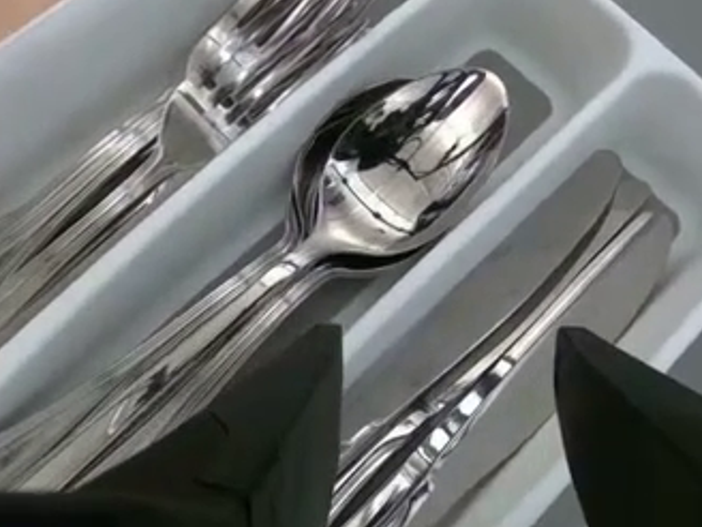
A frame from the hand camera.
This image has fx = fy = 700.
> Which sits in front relative to the camera, the spot at pixel 546,191 or the spot at pixel 324,397?
Between the spot at pixel 546,191 and the spot at pixel 324,397, the one closer to the camera is the spot at pixel 324,397.
> Where along the depth axis is the spot at pixel 334,136, counting from the camera? (Unit: centimeters) A rough figure will do.
From the lens, the spot at pixel 334,136 is about 20 centimeters away.
> how far between the spot at pixel 448,403 and the spot at pixel 673,22
(Unit: centimeters) A rough figure will do.
The direct distance between the spot at pixel 448,403 and the spot at pixel 673,22 works out to 17 centimeters.
